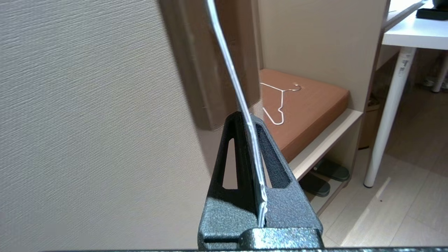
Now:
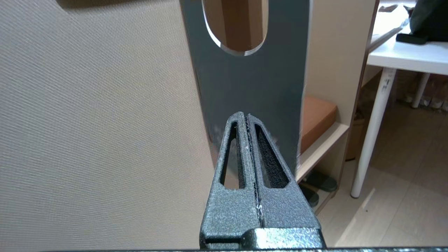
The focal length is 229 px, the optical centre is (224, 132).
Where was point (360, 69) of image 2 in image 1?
[375, 51]
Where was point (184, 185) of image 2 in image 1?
[172, 176]
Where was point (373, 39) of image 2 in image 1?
[390, 16]
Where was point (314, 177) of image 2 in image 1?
[325, 166]
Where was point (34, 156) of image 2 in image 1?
out of view
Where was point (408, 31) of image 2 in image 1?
[431, 6]
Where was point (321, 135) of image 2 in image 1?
[332, 122]
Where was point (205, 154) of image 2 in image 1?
[195, 142]
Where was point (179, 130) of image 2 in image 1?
[161, 116]
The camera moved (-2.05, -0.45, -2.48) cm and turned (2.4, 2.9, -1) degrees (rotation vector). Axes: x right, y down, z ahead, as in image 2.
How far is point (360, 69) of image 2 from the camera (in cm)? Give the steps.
Same point in image 1: (375, 51)
Lens distortion: small
Corrected for the turn = (375, 51) rotated by (-2.4, -2.9, 1) degrees = (358, 66)
Parallax in y = 66 − 69 = -3 px, too small to triangulate
Estimated depth ≈ 78.7 cm
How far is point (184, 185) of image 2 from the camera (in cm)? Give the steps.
Same point in image 1: (172, 176)
Lens distortion: small
Corrected for the turn = (172, 176) rotated by (-2.4, -2.9, 1) degrees = (158, 186)
Parallax in x = 158 − 184 = -26 px
Pixels from centre = 158 − 224 = -66 px
Depth = (focal length × move right − pixels from centre × move ahead) ÷ parallax = (229 × (-2.05) − (-66) × (-2.48)) ÷ (-26) = (-469.45 − 163.68) ÷ (-26) = -633.13 ÷ (-26) = 24.4 cm
